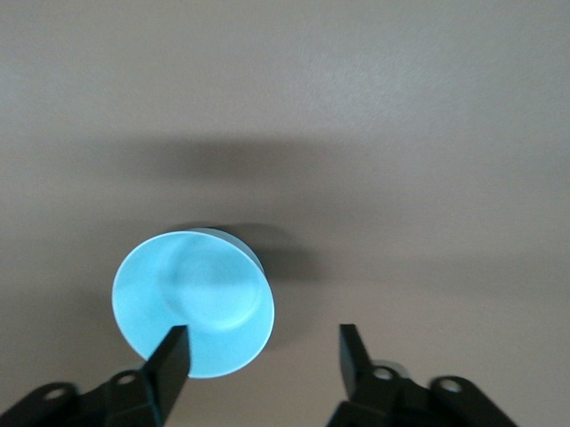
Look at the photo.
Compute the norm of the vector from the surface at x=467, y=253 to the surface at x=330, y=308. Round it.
Roughly 12 cm.
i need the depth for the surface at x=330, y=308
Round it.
Roughly 29 cm.
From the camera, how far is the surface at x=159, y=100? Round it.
Roughly 26 cm.
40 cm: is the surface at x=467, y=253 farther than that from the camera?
No.
